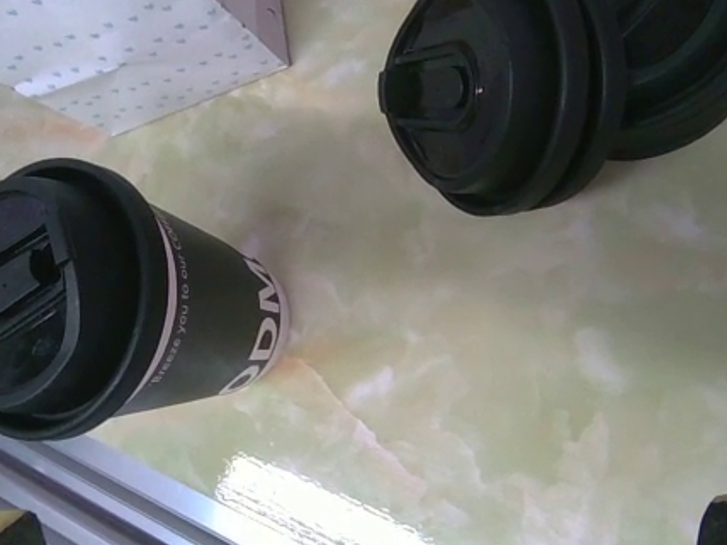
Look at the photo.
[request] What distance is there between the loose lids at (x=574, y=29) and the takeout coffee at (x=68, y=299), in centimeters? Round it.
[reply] 16
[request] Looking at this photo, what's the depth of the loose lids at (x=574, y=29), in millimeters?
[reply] 190
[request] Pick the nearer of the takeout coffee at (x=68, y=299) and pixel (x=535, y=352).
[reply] takeout coffee at (x=68, y=299)
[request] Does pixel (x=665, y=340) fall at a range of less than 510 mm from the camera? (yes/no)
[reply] Yes.
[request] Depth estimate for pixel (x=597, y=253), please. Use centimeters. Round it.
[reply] 25
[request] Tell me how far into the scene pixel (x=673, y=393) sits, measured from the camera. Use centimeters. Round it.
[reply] 23
